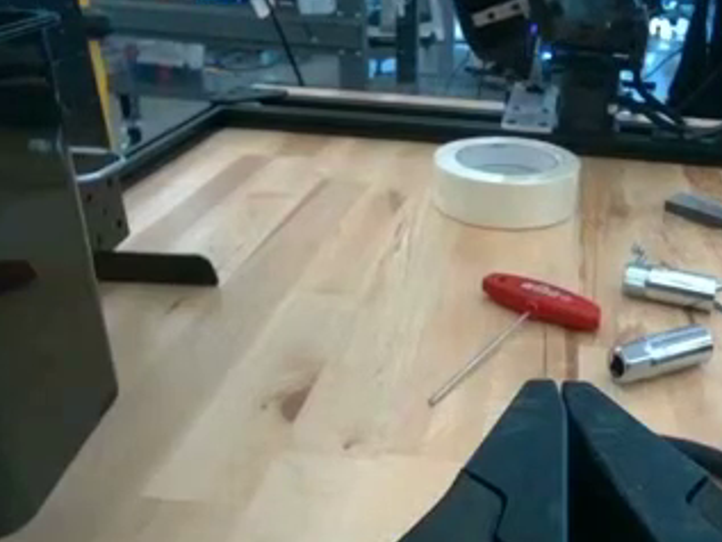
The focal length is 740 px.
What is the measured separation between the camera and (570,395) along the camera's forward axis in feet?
0.32

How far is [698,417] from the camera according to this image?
33.7 centimetres

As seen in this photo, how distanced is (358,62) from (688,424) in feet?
7.08

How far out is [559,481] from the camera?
7.0 centimetres

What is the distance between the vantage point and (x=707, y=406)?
1.126 ft

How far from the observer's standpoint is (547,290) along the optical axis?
427 millimetres

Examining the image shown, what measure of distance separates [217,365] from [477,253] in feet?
0.65

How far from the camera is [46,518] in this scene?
12.16 inches

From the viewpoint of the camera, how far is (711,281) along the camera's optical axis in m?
0.43

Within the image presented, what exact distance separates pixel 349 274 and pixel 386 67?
2565mm

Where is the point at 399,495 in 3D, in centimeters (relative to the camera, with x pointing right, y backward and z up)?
(1.7, -30.6, -9.3)

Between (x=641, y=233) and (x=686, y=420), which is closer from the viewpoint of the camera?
(x=686, y=420)

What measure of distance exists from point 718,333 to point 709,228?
0.536ft

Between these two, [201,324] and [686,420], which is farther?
[201,324]

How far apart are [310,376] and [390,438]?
0.07 metres

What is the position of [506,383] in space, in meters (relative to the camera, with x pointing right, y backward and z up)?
(0.075, -0.372, -0.058)

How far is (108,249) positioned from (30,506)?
267mm

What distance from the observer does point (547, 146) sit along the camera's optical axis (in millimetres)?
603

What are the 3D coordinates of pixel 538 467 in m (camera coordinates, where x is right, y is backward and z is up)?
(0.018, -0.073, -0.020)

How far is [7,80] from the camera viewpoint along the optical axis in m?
0.21

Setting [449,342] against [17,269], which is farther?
[449,342]

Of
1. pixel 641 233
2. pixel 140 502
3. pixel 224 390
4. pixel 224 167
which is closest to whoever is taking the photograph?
pixel 140 502

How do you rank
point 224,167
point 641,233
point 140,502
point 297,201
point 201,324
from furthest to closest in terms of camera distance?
point 224,167 > point 297,201 > point 641,233 > point 201,324 > point 140,502
